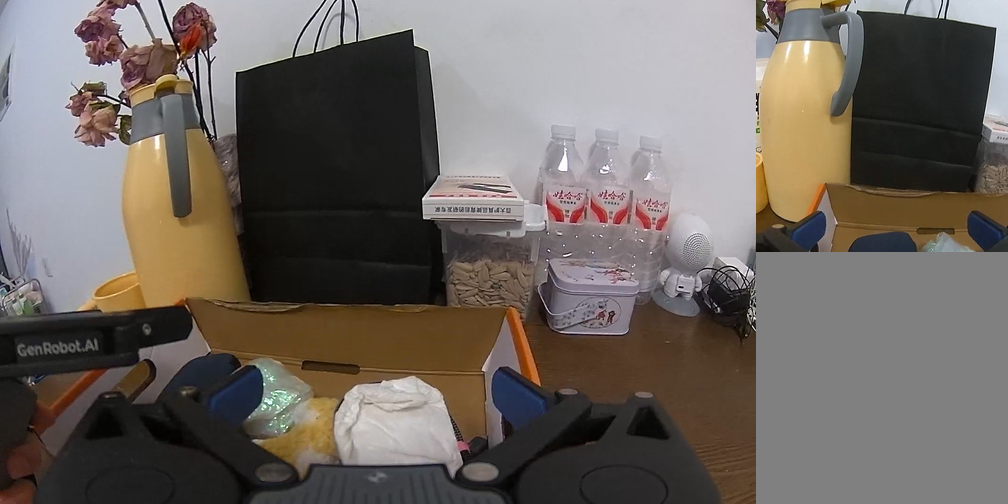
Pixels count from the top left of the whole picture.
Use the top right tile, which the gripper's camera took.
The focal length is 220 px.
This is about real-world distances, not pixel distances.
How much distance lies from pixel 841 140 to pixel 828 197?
3.00 inches

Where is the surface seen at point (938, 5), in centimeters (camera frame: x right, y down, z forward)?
(12.0, -27.6, 44.0)

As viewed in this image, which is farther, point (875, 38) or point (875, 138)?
point (875, 138)

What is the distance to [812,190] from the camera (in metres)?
0.281

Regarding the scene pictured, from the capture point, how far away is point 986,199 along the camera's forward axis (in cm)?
28.0

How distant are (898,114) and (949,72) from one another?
118 millimetres

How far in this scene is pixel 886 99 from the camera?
0.396 meters

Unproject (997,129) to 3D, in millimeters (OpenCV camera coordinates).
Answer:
(190, 2, 334)

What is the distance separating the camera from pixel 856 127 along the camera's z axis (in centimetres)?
40.9

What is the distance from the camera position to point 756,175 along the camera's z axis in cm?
28.8

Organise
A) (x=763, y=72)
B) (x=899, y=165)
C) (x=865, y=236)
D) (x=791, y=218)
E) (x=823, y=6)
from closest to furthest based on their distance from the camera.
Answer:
1. (x=865, y=236)
2. (x=823, y=6)
3. (x=791, y=218)
4. (x=763, y=72)
5. (x=899, y=165)

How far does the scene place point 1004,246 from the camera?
6.7cm

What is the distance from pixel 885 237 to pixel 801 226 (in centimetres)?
13.6

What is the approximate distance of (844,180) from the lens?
1.032 feet

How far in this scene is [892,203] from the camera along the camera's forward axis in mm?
281

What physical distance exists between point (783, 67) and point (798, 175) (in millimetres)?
139

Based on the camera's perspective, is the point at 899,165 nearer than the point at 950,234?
No
